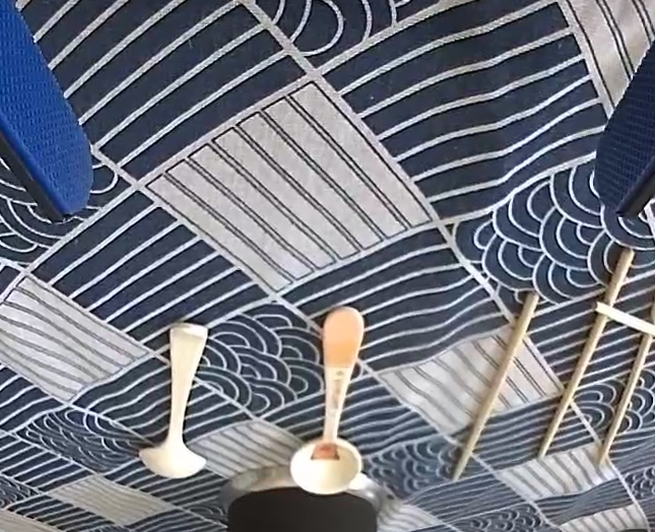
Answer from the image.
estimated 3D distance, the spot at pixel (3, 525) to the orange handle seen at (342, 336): 429 millimetres
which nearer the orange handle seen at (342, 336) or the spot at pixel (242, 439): the orange handle seen at (342, 336)
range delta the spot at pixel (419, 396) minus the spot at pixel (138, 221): 91 millimetres
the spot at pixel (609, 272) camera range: 242 millimetres
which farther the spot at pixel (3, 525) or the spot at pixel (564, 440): the spot at pixel (3, 525)
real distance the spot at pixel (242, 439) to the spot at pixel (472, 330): 156 millimetres
